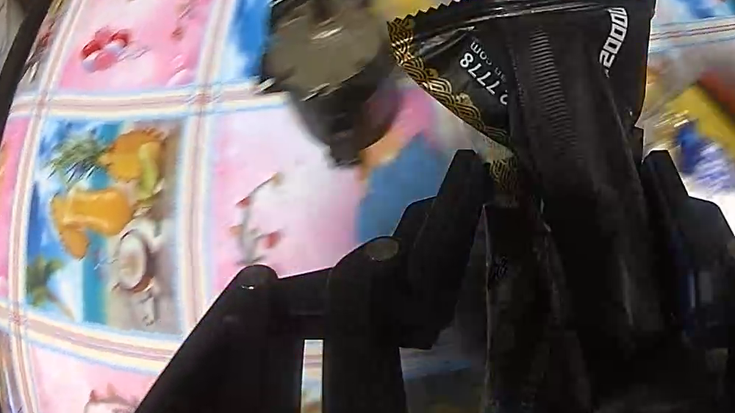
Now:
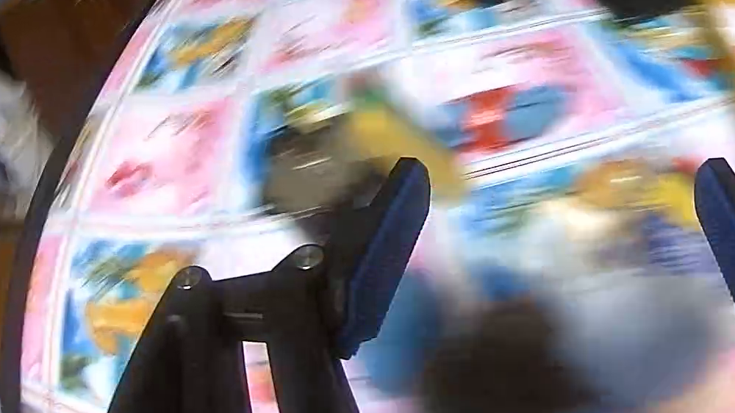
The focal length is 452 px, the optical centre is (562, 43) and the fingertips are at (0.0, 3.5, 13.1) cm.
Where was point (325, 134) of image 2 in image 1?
[340, 2]
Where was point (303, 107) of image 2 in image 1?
out of view
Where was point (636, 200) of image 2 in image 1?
[663, 108]
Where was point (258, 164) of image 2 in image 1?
[253, 31]
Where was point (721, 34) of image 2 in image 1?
out of view
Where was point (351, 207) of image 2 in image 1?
[367, 86]
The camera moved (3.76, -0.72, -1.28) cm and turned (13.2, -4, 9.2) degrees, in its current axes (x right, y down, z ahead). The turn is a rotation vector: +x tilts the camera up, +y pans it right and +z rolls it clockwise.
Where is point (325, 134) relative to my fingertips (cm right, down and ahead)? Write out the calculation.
Same point in image 1: (340, 2)
Lens distortion: too large to triangulate
Depth ≈ 21.5 cm
Right of the camera ≈ -12.7 cm
Down from the camera ≈ 4.9 cm
Offset = (right, down, depth) - fingertips = (-12.7, 4.9, 21.5) - (0.0, 3.5, 13.1) = (-12.7, 1.4, 8.4) cm
Between the fingers? no
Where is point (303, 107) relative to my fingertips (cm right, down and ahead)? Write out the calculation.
Same point in image 1: out of view, so can't triangulate
Depth ≈ 30.8 cm
Right of the camera ≈ -20.2 cm
Down from the camera ≈ 5.0 cm
Offset = (right, down, depth) - fingertips = (-20.2, 5.0, 30.8) - (0.0, 3.5, 13.1) = (-20.2, 1.5, 17.7) cm
Between the fingers? no
